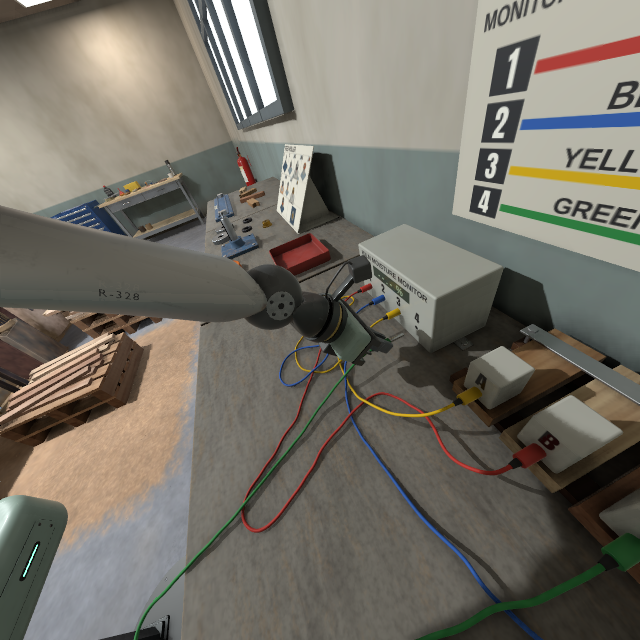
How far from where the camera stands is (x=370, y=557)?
258 mm

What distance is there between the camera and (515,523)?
0.248 metres

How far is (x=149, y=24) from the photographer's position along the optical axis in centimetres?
364.0

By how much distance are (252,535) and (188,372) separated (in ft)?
5.801

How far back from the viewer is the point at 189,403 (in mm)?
1576

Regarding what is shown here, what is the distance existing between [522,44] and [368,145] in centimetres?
39.1

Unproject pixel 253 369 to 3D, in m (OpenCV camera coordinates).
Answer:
(-0.143, 0.106, 0.500)

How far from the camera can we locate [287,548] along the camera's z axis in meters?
0.281

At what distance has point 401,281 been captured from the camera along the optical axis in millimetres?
400

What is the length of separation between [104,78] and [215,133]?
65.90 inches

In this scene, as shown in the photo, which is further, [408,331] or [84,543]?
[84,543]

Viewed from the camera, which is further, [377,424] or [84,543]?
[84,543]

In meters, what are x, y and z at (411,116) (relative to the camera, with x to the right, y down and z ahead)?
(0.176, -0.392, 0.447)

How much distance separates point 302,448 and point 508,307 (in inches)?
17.40

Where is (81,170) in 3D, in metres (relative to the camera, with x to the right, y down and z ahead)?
(-4.398, -2.757, 4.284)

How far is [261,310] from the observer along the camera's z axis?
0.789ft

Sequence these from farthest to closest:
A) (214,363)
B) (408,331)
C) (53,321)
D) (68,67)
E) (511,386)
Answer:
(68,67)
(53,321)
(214,363)
(408,331)
(511,386)

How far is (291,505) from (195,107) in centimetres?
624.5

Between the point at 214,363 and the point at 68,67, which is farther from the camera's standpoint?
the point at 68,67

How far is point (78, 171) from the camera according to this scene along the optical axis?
168.45 inches

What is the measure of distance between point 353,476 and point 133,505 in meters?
1.526

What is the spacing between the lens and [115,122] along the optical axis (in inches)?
161.20

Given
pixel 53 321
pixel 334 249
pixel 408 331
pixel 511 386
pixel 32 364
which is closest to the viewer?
pixel 511 386
